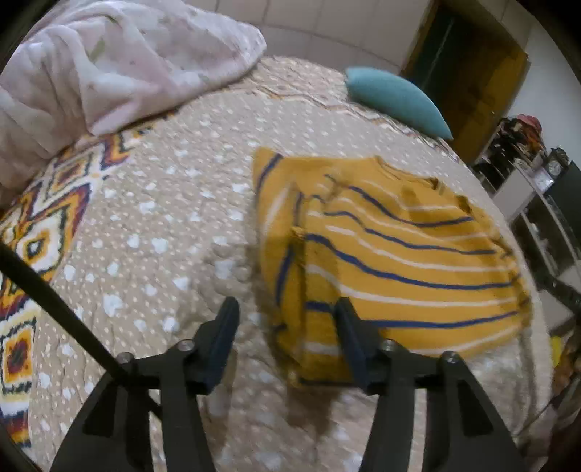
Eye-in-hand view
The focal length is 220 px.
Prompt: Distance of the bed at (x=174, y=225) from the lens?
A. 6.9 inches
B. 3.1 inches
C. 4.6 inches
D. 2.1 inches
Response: A

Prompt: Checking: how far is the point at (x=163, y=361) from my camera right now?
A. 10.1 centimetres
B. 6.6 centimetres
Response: B

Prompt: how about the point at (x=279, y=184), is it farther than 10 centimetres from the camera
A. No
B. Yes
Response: B

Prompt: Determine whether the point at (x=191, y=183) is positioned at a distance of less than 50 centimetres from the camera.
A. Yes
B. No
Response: A

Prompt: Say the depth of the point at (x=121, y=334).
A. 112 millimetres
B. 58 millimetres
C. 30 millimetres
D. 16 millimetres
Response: A

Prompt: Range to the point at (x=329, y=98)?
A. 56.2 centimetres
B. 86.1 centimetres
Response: A

